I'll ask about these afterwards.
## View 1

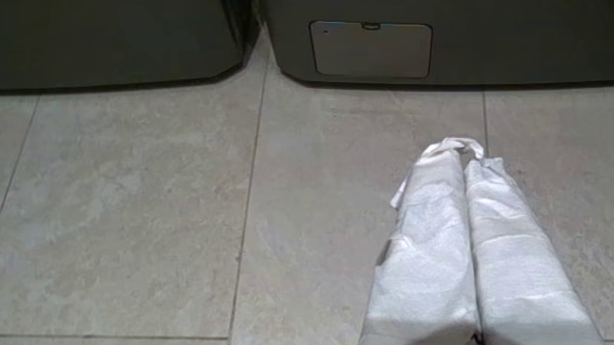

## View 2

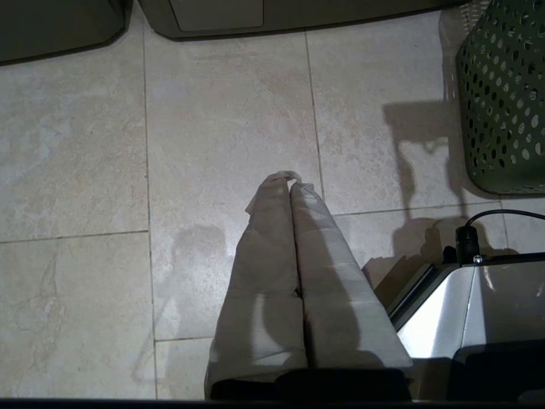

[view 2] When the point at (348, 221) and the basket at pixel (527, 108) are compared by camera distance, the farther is the point at (348, 221).
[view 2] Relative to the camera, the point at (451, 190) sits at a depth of 0.72 metres.
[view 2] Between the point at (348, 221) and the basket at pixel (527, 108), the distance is 0.32 metres.
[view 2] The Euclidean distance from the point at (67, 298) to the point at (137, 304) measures 0.13 metres.
